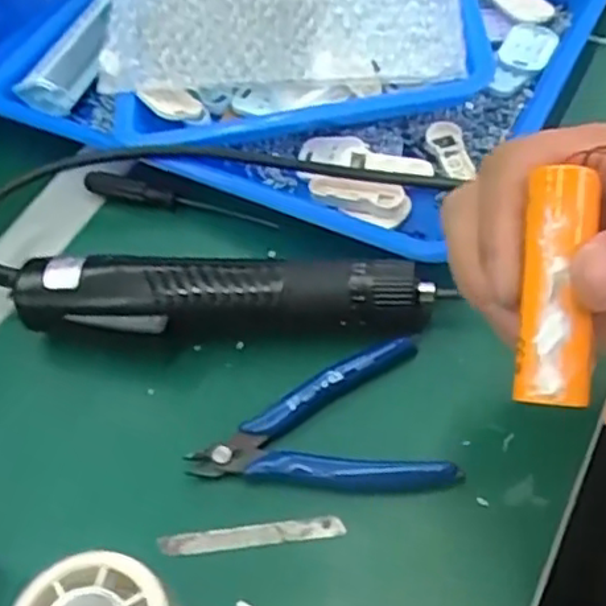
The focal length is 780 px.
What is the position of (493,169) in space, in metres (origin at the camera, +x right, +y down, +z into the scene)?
(0.062, -0.044, 0.254)

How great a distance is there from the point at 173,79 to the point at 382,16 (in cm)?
12.9

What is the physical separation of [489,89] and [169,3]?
199mm

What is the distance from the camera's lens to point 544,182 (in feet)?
0.757

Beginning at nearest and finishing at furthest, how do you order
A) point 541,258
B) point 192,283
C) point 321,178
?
point 541,258 < point 192,283 < point 321,178

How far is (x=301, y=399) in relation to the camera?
36.3 centimetres

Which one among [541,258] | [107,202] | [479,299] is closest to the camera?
[541,258]

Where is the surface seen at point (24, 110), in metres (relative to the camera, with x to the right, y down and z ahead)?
(-0.173, -0.120, 0.489)

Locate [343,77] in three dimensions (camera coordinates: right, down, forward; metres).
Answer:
(0.023, -0.130, 0.445)

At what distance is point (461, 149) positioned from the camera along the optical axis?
43.4 cm

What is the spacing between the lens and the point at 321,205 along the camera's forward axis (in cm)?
41.0

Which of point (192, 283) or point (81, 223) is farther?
point (81, 223)

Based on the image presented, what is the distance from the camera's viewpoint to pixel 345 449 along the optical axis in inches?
13.91

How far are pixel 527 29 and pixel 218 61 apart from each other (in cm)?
18.9

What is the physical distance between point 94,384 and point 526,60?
313mm

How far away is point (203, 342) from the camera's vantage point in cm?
39.3

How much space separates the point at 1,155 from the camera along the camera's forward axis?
48.4 centimetres

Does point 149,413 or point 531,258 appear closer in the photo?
point 531,258

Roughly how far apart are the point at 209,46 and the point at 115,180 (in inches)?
3.83

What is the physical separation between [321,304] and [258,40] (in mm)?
180

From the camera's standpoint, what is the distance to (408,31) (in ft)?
1.454

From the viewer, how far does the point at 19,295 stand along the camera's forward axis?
0.394 metres

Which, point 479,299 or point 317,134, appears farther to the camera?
point 317,134
